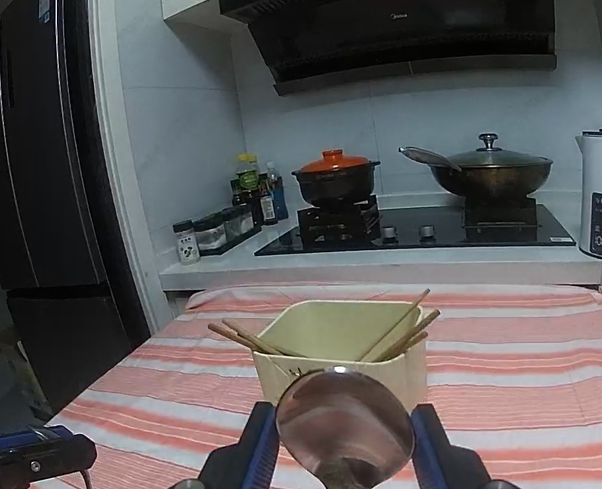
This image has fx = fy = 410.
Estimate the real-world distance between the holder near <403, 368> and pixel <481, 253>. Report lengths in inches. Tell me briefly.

About 20.0 in.

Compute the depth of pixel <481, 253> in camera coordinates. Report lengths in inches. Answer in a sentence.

I'd estimate 29.8 in.

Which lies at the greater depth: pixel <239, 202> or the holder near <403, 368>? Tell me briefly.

Farther: pixel <239, 202>

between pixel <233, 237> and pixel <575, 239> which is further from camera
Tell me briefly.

Farther: pixel <233, 237>

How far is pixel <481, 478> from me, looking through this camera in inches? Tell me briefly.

Maybe 3.0 in.

